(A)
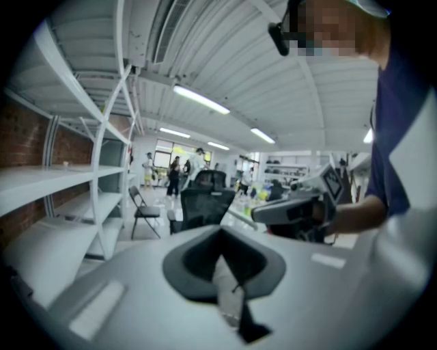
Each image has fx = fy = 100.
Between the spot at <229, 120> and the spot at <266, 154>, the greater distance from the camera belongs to the spot at <266, 154>.
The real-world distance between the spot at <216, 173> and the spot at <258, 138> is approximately 3.88 meters.
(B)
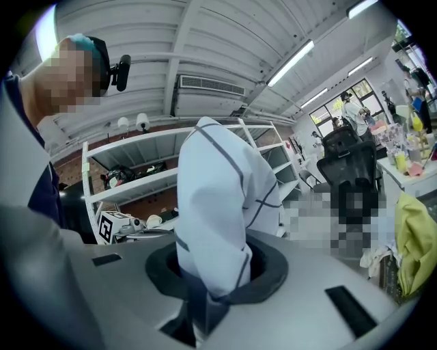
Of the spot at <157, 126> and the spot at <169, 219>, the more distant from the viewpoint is the spot at <157, 126>.
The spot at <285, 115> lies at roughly 3.86 meters from the camera.
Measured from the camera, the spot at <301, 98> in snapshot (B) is 2.42 meters away.
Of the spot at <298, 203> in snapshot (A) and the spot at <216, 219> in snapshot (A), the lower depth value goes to the spot at <298, 203> in snapshot (A).
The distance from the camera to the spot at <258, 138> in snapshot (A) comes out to 4.01 meters.
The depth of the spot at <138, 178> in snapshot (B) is 0.72 meters.
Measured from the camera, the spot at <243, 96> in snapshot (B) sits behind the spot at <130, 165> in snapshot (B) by 1.00 meters.
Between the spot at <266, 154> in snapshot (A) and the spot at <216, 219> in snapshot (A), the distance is 4.05 meters.
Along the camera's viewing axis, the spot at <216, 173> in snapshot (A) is 0.84 meters out.
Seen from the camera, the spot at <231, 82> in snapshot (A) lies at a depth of 1.55 meters.
